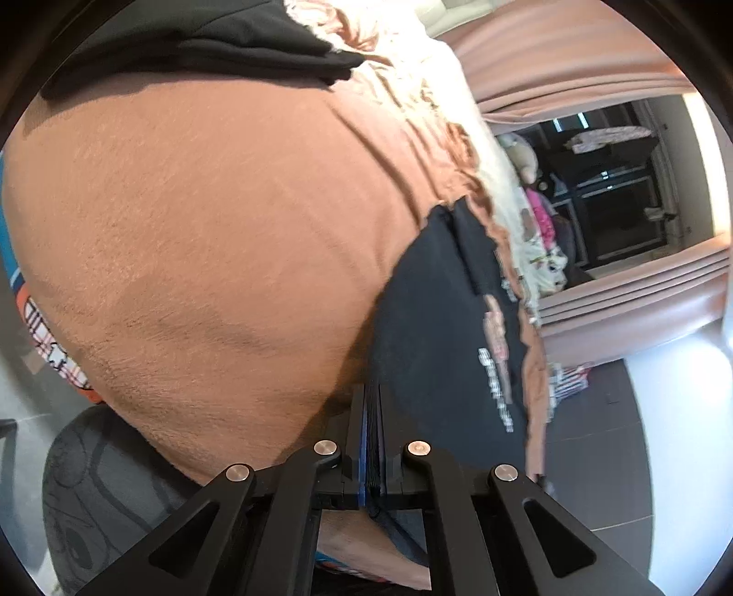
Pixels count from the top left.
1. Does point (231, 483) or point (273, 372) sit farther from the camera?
Checking point (231, 483) against point (273, 372), the farther from the camera turns out to be point (273, 372).
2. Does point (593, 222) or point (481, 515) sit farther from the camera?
Checking point (593, 222) against point (481, 515), the farther from the camera turns out to be point (593, 222).
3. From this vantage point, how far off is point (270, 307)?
From the viewpoint of this photo, point (270, 307) is 13.4cm away.
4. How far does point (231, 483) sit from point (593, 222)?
Taking depth into account, point (593, 222) and point (231, 483) are 295.6cm apart.
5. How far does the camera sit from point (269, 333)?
The depth of point (269, 333) is 13.0cm.
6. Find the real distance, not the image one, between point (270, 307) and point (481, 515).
Point (270, 307) and point (481, 515) are 12.4cm apart.
